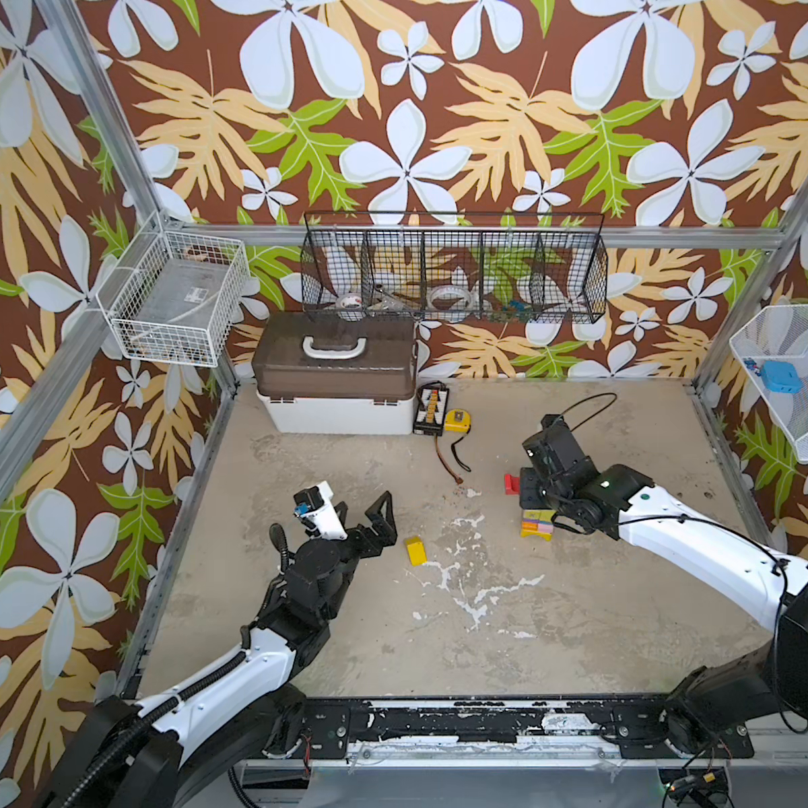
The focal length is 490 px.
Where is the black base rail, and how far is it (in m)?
(445, 728), 0.764 m
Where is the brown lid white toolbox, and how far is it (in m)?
(324, 374), 0.973 m
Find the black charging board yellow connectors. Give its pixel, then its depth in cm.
(431, 406), 116.3 cm
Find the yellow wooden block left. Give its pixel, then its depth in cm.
(416, 547), 93.2 cm
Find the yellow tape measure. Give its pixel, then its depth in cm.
(457, 419), 112.9 cm
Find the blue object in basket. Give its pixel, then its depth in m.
(779, 376), 0.871 m
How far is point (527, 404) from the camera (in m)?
1.194
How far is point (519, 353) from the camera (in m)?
1.209
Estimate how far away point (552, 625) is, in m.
0.860
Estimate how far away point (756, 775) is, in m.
0.729
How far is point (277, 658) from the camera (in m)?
0.579
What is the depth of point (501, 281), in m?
1.007
